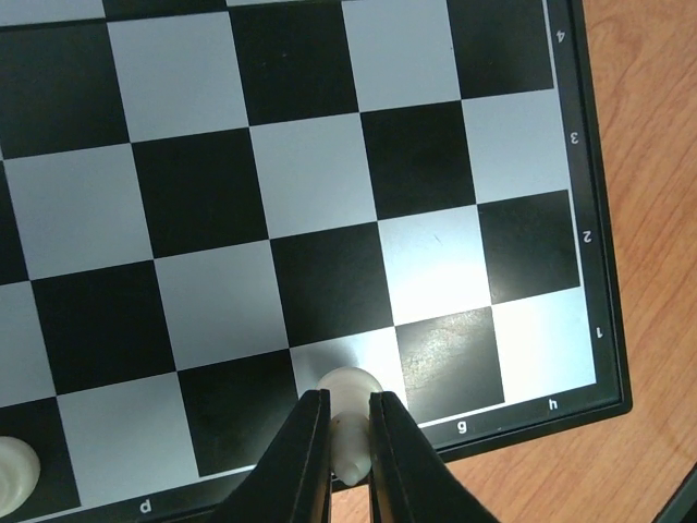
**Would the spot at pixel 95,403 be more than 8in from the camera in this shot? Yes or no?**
No.

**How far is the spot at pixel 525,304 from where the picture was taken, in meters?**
Looks like 0.134m.

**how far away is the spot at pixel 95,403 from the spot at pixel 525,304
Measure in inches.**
~5.1in

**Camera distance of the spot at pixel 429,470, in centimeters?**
Depth: 6.1cm.

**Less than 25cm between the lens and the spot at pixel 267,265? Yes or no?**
Yes.

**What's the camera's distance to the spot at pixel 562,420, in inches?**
Roughly 5.4in from the viewpoint.

